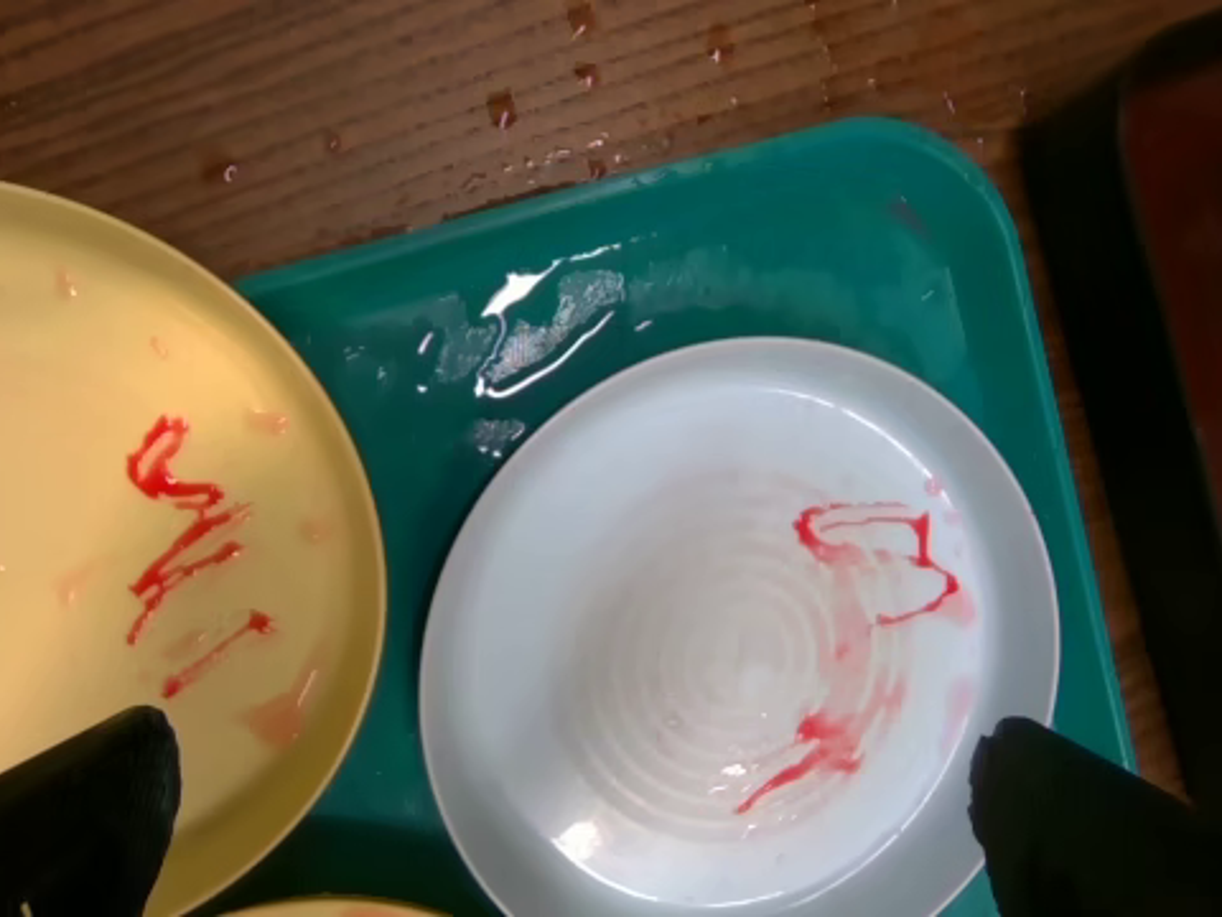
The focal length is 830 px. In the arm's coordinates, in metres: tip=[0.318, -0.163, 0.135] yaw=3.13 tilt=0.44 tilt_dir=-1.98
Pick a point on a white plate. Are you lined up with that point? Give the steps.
White plate: at (742, 640)
Spot straight below the gripper: (491, 561)
Gap right in the picture ~ 0.074 m
Gap up in the picture ~ -0.026 m
Picture right, in the arm's axes = (cos(yaw), sin(yaw)) = (cos(3.13), sin(3.13)) = (-1.000, 0.012)
Picture up, in the arm's axes = (-sin(yaw), cos(yaw)) = (-0.012, -1.000)
Move = gap right * picture right + gap up * picture up = 0.074 * (-1.000, 0.012) + (-0.026) * (-0.012, -1.000) = (-0.074, 0.027) m
New position = tip + move = (0.318, -0.163) + (-0.074, 0.027) = (0.244, -0.136) m
Distance to move = sqrt((-0.074)**2 + 0.027**2) = 0.079 m
Lined up (within 0.02 m)? 0.079 >= 0.02, so no
